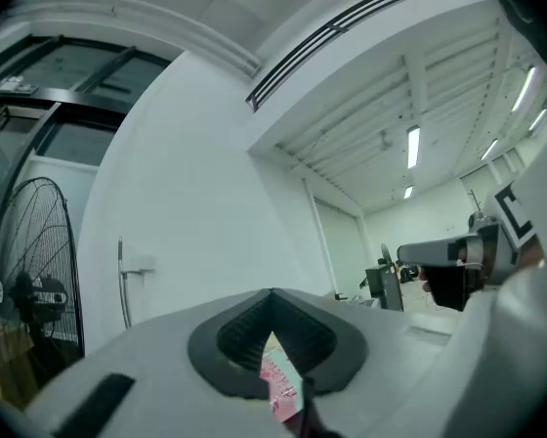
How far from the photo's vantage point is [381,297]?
2.01 metres

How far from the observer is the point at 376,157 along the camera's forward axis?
2.33 metres

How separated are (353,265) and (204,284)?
3344 mm

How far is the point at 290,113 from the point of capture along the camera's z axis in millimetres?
1183

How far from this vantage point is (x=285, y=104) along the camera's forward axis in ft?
3.82

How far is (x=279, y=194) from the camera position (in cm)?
169.8

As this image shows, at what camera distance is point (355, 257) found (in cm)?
344.7

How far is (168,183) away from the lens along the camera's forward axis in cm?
81.3

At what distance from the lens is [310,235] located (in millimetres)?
1877

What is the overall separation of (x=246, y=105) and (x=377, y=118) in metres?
1.94

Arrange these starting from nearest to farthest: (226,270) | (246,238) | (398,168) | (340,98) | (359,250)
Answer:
(226,270) < (246,238) < (340,98) < (398,168) < (359,250)

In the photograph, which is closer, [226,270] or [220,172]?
[226,270]

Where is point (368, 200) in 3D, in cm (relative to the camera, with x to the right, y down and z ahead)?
(318.2, -60.0, 447.2)

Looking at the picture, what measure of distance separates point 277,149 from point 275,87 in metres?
0.88

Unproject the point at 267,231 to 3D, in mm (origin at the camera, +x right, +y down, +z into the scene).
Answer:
(-57, 111, 1327)

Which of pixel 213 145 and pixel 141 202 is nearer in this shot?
pixel 141 202

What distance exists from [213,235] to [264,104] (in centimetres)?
150.0
